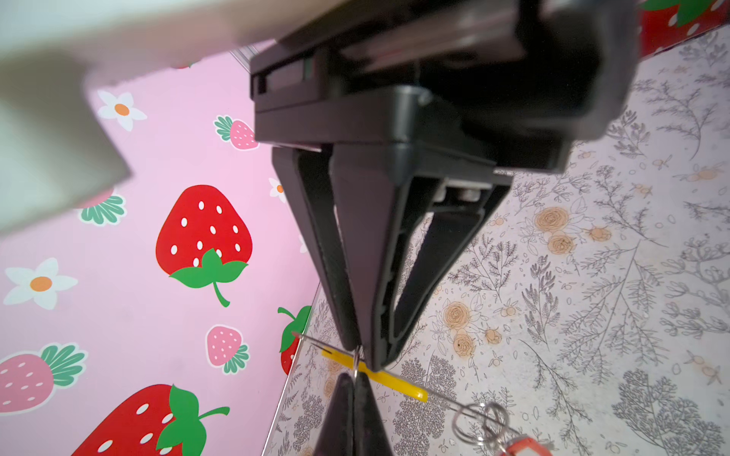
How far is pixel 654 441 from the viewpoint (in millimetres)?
214

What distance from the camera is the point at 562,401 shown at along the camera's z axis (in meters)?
0.260

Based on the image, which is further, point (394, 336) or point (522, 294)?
point (522, 294)

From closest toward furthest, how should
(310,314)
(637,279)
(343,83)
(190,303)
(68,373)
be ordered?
(343,83), (637,279), (68,373), (190,303), (310,314)

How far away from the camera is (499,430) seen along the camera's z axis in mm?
276

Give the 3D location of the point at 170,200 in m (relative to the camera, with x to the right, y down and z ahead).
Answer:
(-0.335, -0.067, 0.466)

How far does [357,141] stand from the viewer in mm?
56

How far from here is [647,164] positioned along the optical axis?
0.317 m

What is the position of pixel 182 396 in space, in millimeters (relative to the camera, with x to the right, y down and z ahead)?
(-291, 249, 432)

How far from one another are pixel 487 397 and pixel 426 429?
0.288 feet

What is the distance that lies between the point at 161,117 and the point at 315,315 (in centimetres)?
47.7

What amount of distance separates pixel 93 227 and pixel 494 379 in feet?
1.967

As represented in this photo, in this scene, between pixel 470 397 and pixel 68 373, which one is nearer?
pixel 470 397

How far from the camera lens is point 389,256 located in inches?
2.58

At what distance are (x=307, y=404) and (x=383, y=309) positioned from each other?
480mm

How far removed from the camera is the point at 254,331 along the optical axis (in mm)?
536

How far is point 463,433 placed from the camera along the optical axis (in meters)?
0.298
